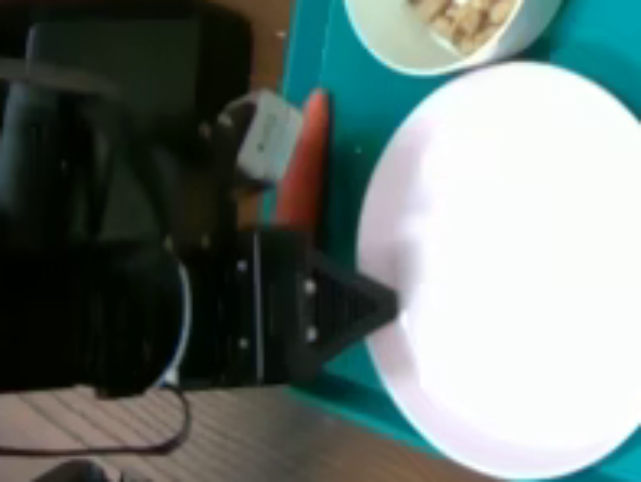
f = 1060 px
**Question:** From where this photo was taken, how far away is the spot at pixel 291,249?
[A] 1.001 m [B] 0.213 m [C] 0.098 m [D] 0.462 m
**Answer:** D

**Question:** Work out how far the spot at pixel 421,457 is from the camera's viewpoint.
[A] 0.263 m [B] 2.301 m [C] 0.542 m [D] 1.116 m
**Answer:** C

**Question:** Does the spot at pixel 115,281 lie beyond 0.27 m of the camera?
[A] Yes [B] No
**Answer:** A

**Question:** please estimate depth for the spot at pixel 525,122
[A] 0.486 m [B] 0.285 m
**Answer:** A

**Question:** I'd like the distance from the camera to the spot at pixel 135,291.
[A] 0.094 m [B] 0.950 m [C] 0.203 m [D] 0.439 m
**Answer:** D

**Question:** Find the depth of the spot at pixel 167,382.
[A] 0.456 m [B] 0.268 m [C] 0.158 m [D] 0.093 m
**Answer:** A

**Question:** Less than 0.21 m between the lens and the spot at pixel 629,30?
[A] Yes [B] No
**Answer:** B

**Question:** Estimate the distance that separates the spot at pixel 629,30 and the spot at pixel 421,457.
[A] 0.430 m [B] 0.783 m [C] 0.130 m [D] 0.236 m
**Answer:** D

